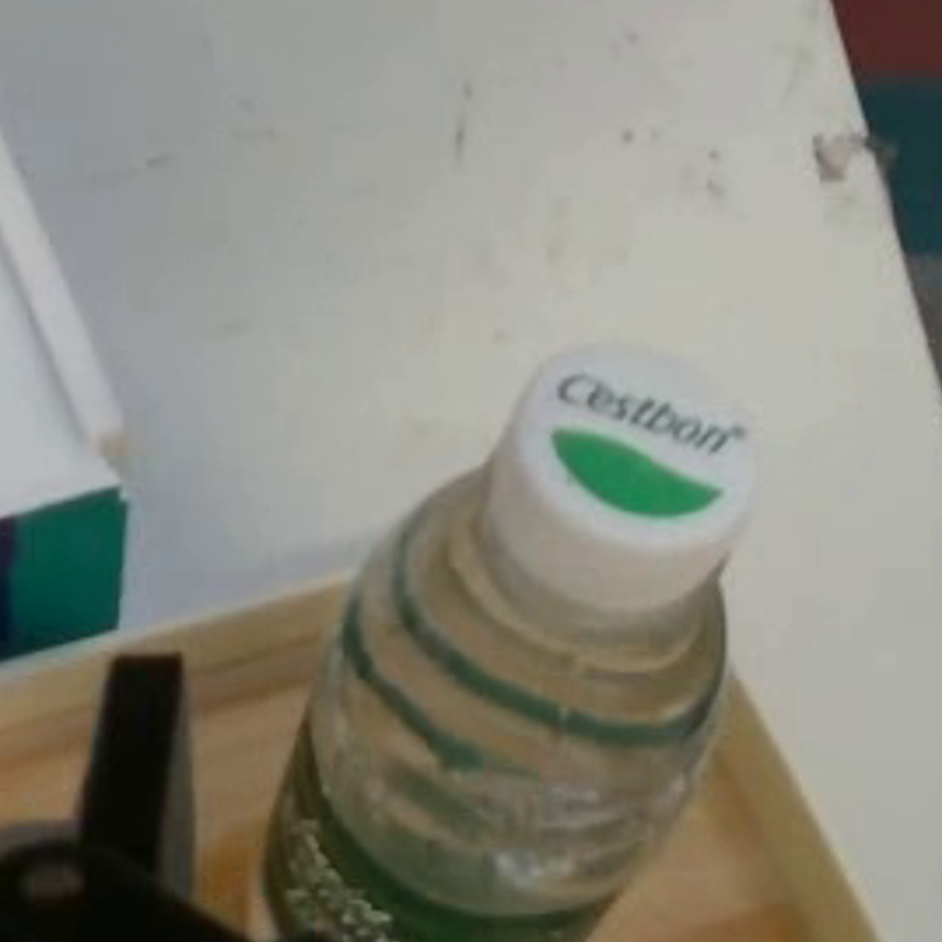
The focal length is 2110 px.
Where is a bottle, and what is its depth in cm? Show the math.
Location: (513, 712)
Edges: (354, 584), (704, 753)
Size in pixels = √((704 - 354)² + (753 - 584)²) = 389 px
Real size ≈ 5.7 cm
Depth = focal length · real size / size in pixels = 2110 · 5.7 / 389 = 30.9 cm
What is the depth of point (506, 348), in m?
0.50
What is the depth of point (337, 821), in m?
0.33
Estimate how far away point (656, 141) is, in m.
0.54
